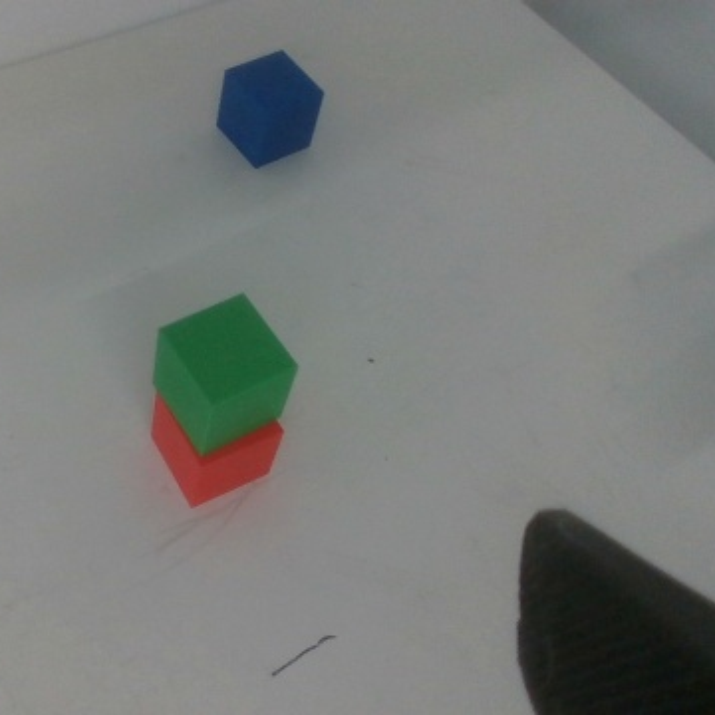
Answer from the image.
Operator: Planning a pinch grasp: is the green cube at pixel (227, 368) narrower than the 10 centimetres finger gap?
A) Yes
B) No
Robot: A) Yes
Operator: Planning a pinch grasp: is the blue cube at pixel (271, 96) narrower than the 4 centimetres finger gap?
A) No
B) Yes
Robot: A) No
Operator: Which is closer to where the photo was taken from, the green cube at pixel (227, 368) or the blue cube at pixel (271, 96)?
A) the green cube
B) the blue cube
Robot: A) the green cube
